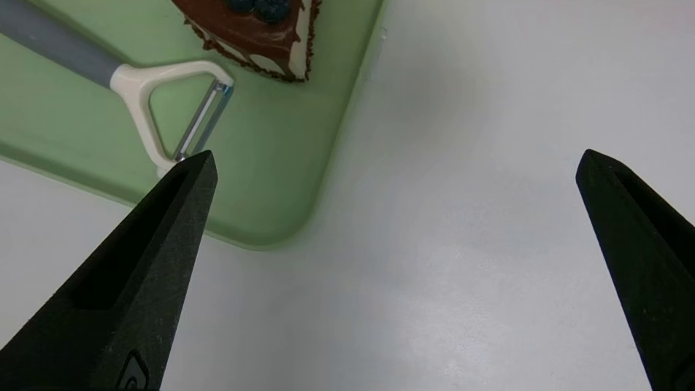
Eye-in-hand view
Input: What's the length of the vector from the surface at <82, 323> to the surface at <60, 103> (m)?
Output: 0.26
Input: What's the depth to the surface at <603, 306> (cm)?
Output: 26
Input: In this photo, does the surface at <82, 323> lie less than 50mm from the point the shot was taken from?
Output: No.
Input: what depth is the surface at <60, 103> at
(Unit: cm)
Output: 28
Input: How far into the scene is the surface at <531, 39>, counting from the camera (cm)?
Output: 26
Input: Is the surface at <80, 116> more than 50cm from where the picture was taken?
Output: No.
